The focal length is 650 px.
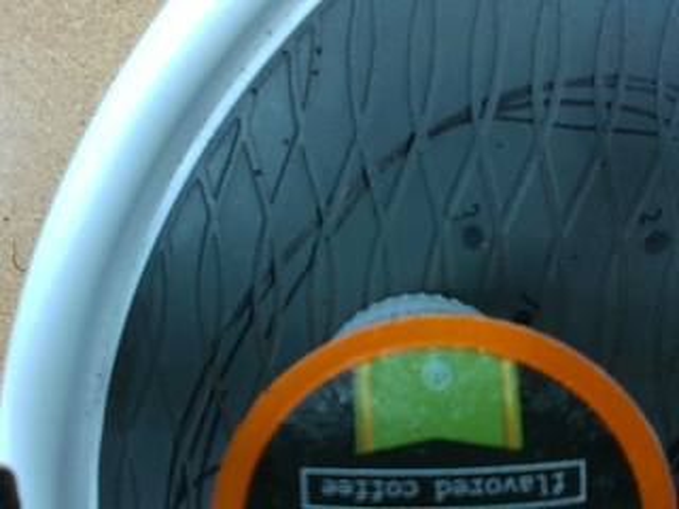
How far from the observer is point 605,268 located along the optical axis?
11.0cm

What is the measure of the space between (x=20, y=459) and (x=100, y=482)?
0.016 m

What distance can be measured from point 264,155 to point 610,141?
5.8cm

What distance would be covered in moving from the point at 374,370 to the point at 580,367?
21 mm

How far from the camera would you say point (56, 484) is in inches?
4.65

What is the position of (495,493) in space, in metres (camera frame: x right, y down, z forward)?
(0.015, 0.025, 0.067)

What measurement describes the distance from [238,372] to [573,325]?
0.197 feet

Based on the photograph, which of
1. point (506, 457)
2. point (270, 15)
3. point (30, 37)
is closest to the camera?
point (506, 457)

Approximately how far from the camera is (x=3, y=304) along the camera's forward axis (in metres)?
0.311

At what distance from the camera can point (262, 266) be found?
11.5 cm

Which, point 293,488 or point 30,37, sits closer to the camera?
point 293,488

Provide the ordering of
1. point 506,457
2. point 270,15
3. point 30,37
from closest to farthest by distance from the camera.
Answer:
point 506,457 < point 270,15 < point 30,37

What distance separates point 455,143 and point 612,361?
0.046m

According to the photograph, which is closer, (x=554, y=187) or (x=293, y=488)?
(x=293, y=488)

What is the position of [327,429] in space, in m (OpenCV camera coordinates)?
(-0.002, 0.019, 0.069)

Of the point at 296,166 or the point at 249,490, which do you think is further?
the point at 296,166

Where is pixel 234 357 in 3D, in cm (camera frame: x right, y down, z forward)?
(-2.1, 1.9, 11.8)

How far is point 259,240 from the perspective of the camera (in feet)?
0.376

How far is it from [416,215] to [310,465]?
5.4 centimetres

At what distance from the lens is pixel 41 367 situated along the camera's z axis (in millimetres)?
111

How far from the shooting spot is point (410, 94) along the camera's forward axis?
0.356ft

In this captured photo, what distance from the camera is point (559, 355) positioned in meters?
0.068

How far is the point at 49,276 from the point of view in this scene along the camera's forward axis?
0.107 meters
